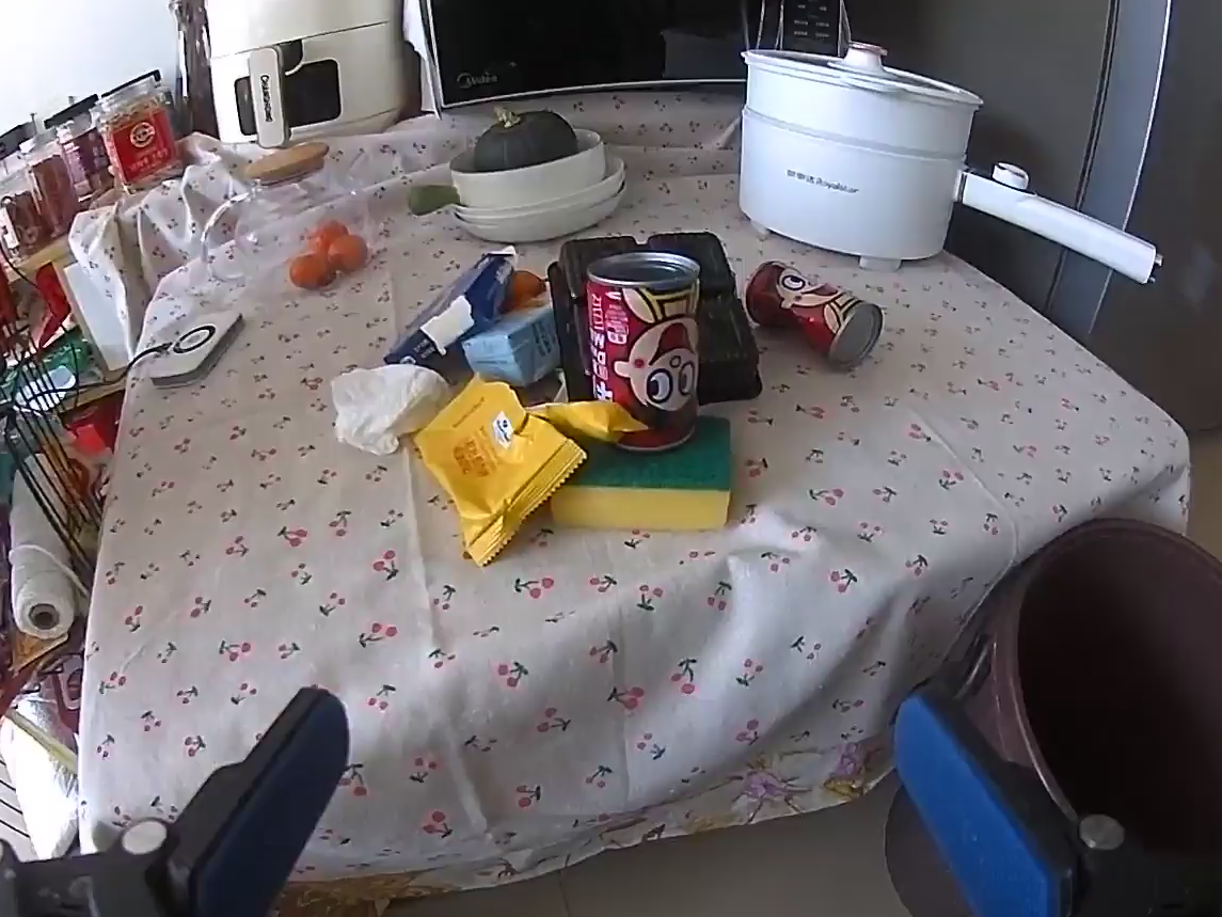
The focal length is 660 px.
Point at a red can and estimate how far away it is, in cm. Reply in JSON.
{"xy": [645, 342], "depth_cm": 27.9}
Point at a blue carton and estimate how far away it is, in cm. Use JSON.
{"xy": [514, 351], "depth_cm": 37.2}
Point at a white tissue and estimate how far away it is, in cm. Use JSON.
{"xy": [383, 405], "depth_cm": 35.7}
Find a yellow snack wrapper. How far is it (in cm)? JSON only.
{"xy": [496, 458], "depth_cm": 33.3}
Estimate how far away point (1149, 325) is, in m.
0.557
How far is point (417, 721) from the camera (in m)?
0.250
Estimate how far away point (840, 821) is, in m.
0.502
